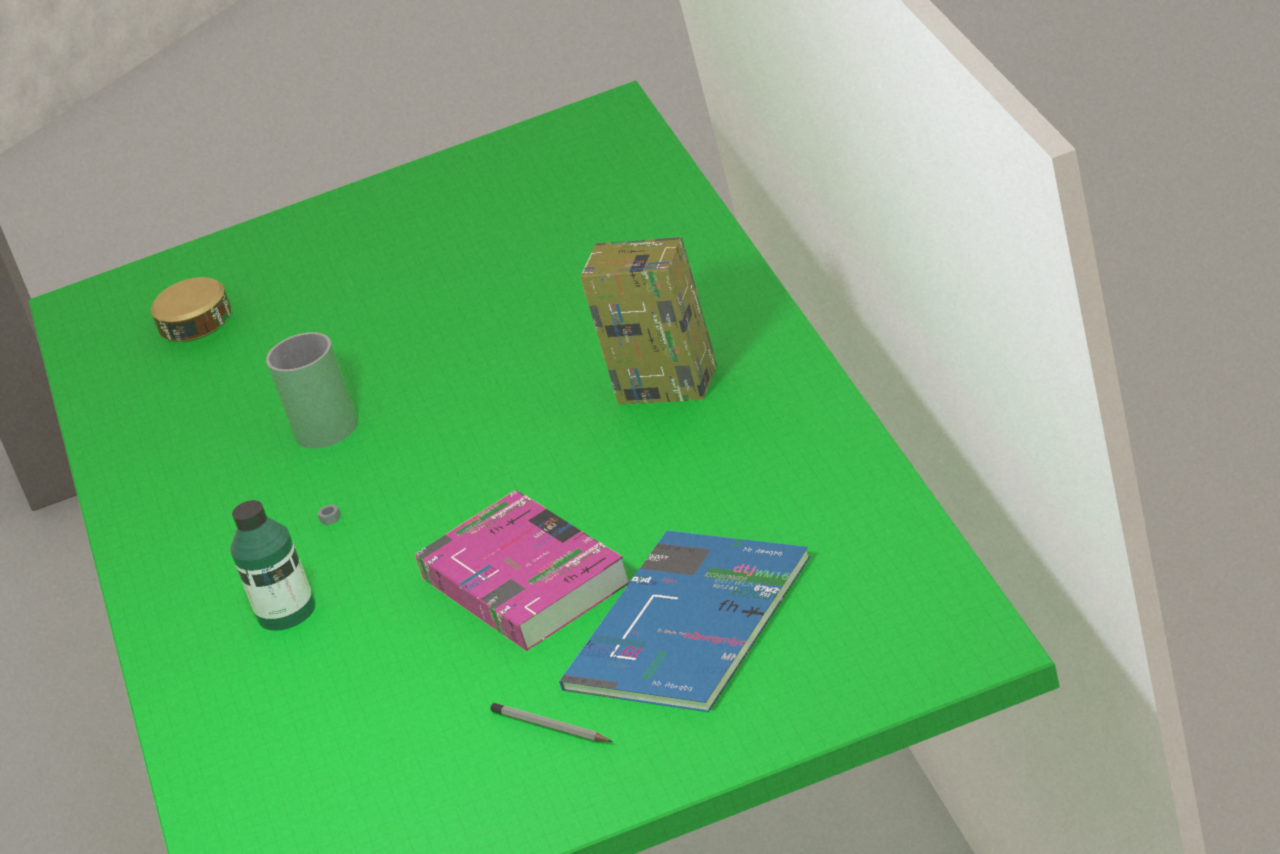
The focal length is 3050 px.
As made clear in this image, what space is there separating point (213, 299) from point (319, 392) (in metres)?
0.327

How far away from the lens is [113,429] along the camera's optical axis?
3267 mm

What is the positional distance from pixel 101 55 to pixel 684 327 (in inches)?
136.90

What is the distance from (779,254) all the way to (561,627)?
919 millimetres

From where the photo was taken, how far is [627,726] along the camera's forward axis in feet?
8.691

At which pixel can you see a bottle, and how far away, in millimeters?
[270,569], 2851 millimeters

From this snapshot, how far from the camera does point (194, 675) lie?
2.865m

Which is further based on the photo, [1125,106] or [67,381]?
[1125,106]

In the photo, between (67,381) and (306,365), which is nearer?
(306,365)

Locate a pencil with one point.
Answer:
(548,723)

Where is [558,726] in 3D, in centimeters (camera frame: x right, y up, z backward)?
(-7.1, -26.2, -266.1)

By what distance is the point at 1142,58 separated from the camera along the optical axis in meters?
5.304

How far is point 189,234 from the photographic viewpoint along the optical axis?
5.619 m

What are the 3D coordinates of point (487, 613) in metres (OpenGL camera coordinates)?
(-0.140, -0.172, -2.804)

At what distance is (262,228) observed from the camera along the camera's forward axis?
3558 mm

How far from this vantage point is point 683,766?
2.587 metres

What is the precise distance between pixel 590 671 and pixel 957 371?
480mm

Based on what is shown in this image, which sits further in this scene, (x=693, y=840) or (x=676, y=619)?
(x=693, y=840)

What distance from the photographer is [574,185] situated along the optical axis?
11.359ft
